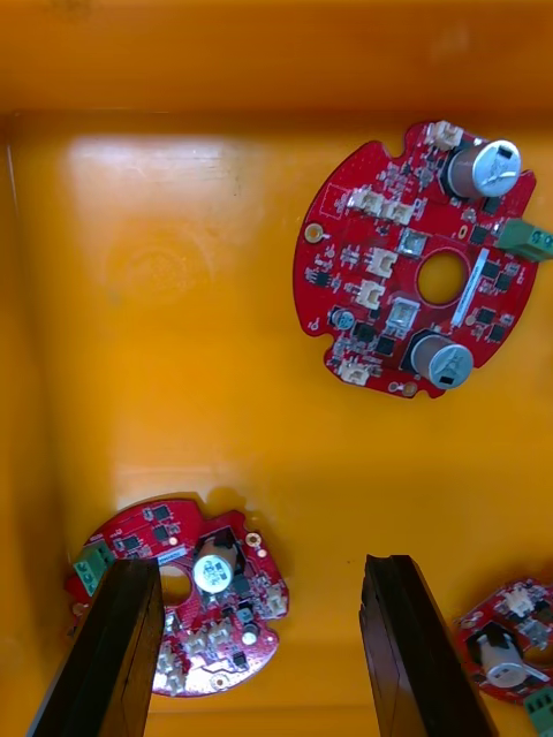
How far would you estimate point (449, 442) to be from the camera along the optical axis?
0.184 metres

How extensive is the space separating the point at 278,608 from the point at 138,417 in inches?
3.92

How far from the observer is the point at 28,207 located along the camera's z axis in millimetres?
157

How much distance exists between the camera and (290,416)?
17.9cm

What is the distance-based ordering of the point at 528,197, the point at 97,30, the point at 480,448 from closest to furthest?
the point at 97,30, the point at 528,197, the point at 480,448

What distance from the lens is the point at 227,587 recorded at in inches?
7.41

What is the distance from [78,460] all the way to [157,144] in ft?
0.407

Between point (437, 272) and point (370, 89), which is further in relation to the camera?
point (437, 272)

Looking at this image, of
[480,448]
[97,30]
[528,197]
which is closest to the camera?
[97,30]

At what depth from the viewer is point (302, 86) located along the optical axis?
13.4 cm

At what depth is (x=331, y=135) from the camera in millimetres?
152

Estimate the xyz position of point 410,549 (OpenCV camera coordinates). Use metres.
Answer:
(0.063, 0.084, 0.197)

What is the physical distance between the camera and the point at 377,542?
0.195 m

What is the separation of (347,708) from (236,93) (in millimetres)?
271

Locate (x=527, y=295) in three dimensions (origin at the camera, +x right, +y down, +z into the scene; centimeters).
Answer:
(9.7, -2.3, 16.6)

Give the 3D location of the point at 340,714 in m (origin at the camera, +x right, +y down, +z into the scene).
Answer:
(0.037, 0.175, 0.219)

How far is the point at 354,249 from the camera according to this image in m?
0.151

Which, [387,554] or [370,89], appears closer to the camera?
[370,89]

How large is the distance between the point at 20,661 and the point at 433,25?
245mm

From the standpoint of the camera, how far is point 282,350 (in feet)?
0.565

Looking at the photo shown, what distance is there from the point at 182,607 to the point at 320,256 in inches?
6.27

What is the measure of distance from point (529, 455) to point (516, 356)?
0.044 m

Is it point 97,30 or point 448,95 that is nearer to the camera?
point 97,30
